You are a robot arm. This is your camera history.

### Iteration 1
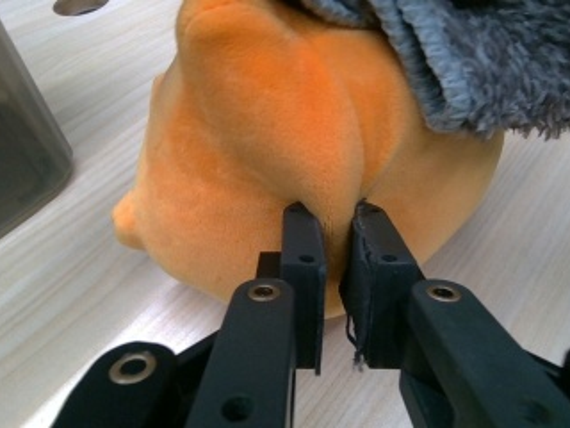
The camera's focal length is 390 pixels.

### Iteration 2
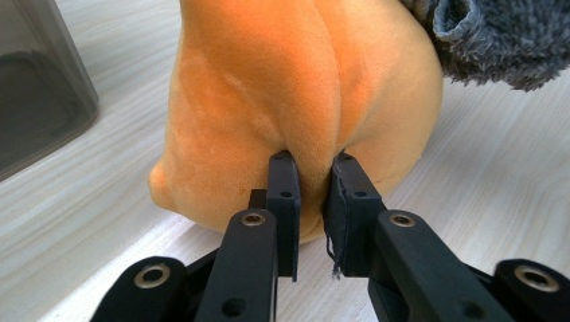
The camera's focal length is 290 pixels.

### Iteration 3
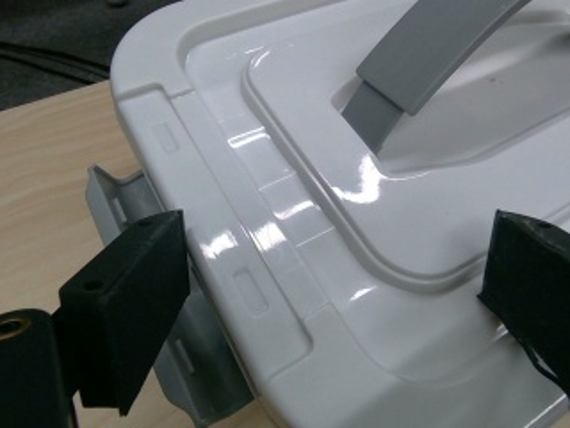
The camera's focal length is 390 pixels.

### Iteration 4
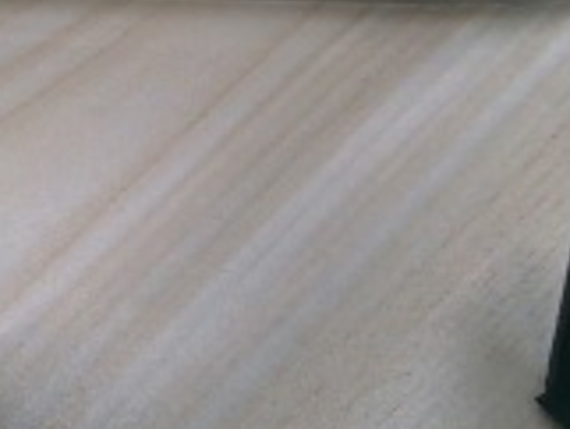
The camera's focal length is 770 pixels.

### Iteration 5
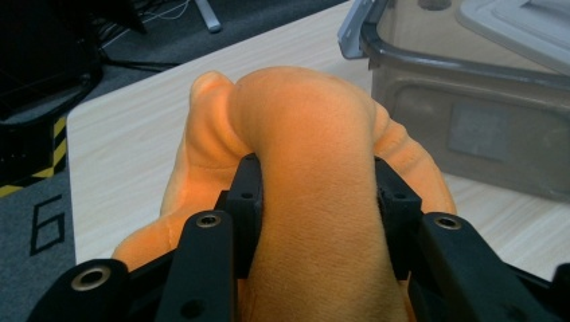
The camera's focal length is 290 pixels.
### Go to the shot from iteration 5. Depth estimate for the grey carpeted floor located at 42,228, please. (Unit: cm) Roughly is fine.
103

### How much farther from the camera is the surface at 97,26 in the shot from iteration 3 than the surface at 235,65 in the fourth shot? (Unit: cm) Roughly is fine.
122

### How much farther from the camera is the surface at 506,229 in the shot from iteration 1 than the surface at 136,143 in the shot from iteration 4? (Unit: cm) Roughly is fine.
6

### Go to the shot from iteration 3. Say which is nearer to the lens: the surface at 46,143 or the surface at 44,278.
surface at 44,278

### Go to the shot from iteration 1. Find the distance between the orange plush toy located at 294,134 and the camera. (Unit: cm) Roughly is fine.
9

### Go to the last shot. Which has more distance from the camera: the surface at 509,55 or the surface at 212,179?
surface at 509,55

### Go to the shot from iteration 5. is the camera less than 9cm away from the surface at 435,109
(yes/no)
No

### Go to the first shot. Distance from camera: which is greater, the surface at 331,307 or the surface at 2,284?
surface at 2,284

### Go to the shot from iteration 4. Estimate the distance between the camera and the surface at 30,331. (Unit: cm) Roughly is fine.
11

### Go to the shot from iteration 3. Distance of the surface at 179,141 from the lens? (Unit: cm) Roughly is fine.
11

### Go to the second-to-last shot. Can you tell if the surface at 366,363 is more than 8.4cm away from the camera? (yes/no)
Yes

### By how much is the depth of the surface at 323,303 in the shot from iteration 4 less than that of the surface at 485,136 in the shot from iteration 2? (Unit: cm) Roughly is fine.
11

